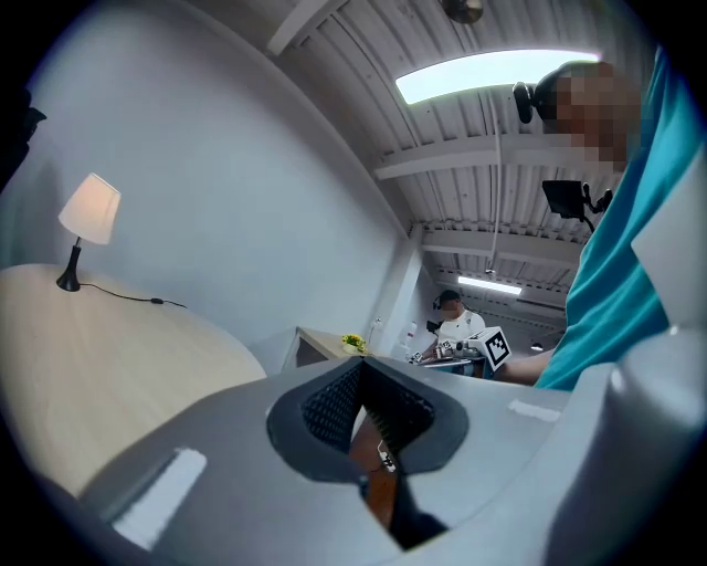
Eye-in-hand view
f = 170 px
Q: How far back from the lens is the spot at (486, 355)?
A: Approximately 0.257 m
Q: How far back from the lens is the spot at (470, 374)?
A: Approximately 0.261 m
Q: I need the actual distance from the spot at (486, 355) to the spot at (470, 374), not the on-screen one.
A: Approximately 0.049 m
